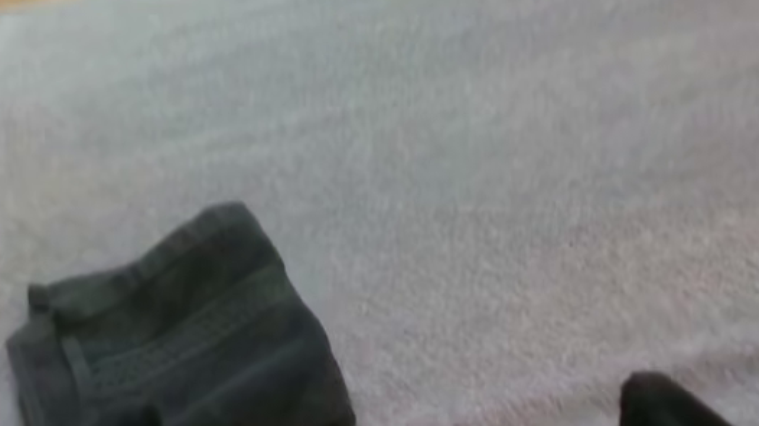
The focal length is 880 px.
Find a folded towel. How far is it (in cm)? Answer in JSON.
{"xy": [173, 342], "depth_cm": 46.5}
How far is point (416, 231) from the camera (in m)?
0.52
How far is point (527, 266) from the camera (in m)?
0.48
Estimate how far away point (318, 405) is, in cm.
42.5
